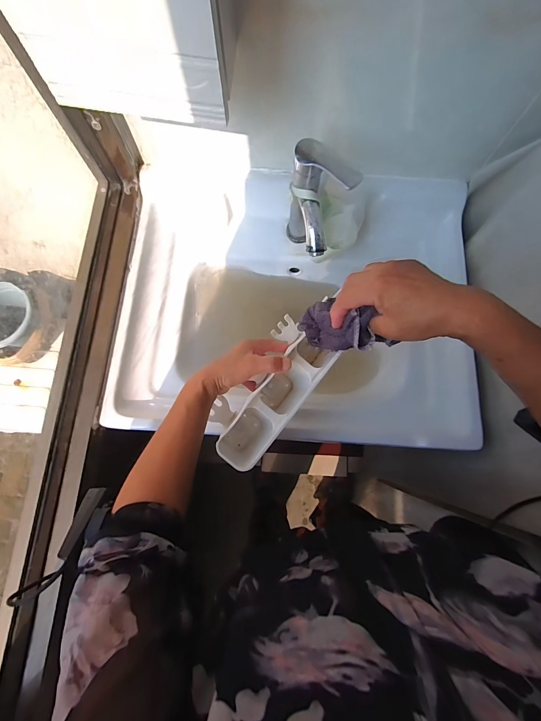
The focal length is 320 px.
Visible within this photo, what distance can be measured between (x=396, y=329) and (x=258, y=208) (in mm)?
439

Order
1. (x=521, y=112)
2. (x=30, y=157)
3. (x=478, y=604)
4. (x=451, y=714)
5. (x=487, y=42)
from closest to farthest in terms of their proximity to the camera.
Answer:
(x=451, y=714), (x=478, y=604), (x=487, y=42), (x=521, y=112), (x=30, y=157)

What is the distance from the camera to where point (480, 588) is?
0.829ft

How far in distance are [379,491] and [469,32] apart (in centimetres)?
129.8

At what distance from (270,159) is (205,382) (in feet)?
1.42

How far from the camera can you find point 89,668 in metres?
0.21

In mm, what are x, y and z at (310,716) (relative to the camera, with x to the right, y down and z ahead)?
(22, 202, 180)

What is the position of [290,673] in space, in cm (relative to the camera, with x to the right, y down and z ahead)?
(1.3, 20.5, 20.9)

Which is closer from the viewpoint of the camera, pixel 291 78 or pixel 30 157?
pixel 291 78

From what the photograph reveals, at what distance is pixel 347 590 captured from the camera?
0.27 m

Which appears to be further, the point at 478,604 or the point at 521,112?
the point at 521,112

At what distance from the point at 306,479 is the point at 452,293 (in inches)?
45.43

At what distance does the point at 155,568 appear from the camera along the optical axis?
0.27 metres

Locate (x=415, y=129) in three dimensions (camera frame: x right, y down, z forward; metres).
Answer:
(0.229, -0.364, 0.502)

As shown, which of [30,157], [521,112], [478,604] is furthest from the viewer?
[30,157]

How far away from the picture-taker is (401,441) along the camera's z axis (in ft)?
1.70

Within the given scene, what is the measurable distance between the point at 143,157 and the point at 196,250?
177 mm

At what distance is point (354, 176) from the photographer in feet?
1.44

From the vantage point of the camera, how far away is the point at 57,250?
3.066 feet

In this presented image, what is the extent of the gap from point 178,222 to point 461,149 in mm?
517

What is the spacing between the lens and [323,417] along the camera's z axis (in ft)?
1.85

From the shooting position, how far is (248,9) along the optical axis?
1.216ft
